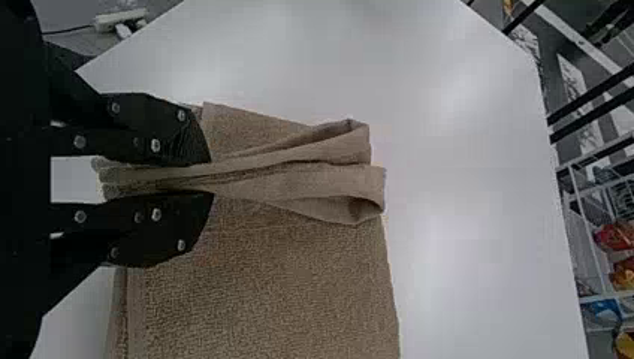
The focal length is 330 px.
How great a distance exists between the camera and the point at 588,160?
1.595 metres

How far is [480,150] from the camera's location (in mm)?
480

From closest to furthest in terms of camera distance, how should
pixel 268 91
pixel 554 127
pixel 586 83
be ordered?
pixel 268 91, pixel 554 127, pixel 586 83

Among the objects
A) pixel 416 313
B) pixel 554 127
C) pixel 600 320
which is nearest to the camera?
pixel 416 313

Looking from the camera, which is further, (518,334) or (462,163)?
(462,163)

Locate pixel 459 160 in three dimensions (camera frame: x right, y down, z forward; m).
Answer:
(0.189, -0.024, 0.443)

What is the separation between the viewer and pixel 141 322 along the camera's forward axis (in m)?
0.189

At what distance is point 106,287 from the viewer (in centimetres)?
20.4

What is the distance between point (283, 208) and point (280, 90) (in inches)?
6.20

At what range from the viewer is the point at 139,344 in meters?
0.183

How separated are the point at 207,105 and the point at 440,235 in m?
0.275

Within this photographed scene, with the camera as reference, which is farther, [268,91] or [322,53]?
[322,53]

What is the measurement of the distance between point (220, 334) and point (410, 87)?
16.05 inches

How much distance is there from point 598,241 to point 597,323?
360 mm

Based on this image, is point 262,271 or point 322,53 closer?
point 262,271

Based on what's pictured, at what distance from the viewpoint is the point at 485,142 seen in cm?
49.5

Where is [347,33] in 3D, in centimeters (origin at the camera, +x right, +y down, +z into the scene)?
(3.8, -21.1, 47.4)

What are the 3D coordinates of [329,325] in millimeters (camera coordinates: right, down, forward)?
(6, 107, 234)

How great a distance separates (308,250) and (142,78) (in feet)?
0.694

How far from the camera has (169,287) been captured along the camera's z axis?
202mm

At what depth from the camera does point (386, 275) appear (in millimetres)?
276

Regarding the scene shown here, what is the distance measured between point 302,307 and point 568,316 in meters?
0.355

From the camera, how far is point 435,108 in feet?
1.575
